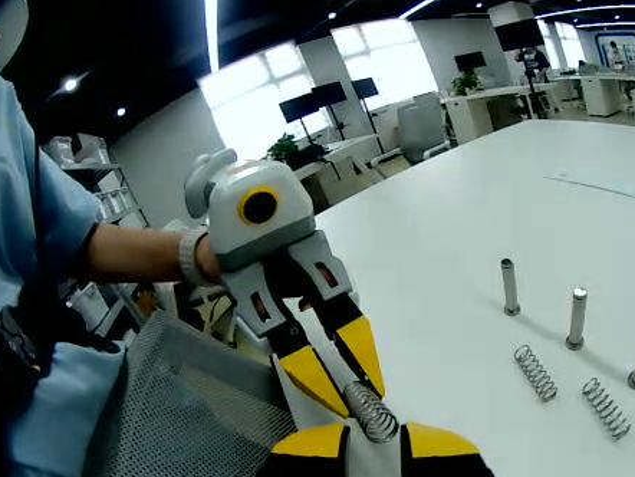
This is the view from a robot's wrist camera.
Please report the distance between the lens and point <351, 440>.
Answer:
0.209 metres, roughly.
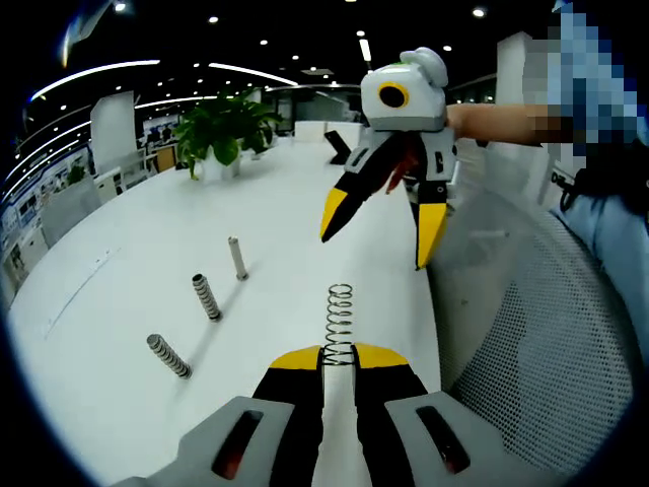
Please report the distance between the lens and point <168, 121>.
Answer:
3.707 metres, roughly.
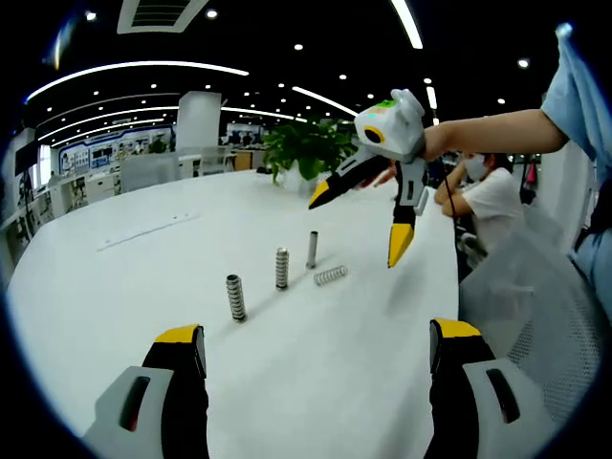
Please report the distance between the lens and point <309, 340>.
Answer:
0.190 metres, roughly.
